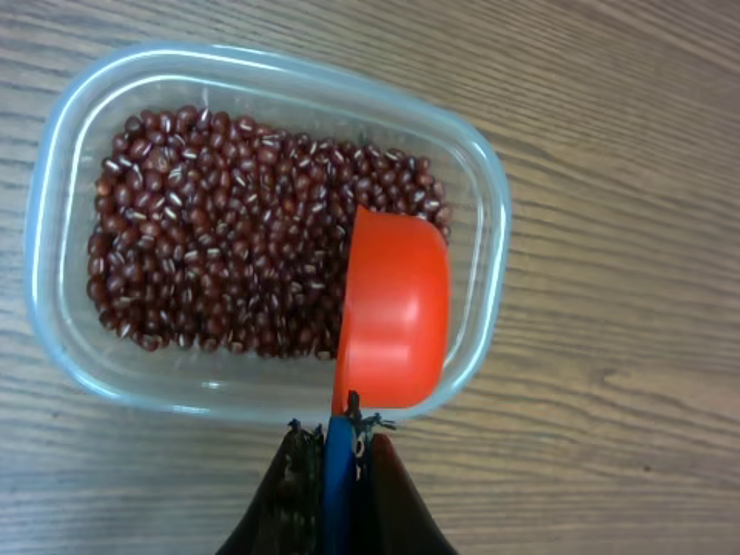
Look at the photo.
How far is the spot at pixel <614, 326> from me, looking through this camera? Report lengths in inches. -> ~12.1 inches
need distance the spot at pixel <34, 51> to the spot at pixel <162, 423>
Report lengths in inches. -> ~6.5 inches
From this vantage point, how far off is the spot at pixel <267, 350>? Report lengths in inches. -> ~7.9 inches
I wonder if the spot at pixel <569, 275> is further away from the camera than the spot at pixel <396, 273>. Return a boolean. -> true
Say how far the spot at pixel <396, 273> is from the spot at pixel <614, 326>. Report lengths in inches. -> ~9.0 inches
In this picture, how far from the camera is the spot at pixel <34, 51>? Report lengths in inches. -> ~7.6 inches
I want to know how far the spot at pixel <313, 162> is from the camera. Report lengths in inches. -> ~7.7 inches
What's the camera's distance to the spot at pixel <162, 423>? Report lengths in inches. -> ~8.8 inches
